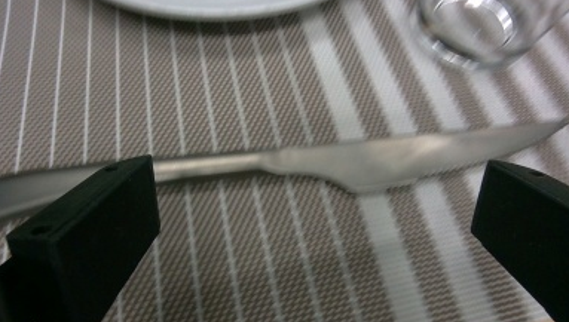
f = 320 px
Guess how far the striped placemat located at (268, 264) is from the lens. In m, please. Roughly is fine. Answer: 0.11
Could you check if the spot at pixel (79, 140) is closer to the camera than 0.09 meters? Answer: No.
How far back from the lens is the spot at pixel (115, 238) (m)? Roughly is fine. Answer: 0.07
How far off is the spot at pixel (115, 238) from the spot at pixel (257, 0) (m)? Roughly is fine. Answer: 0.12
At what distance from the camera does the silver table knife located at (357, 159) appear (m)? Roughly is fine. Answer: 0.13
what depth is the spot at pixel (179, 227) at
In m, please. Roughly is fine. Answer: 0.12
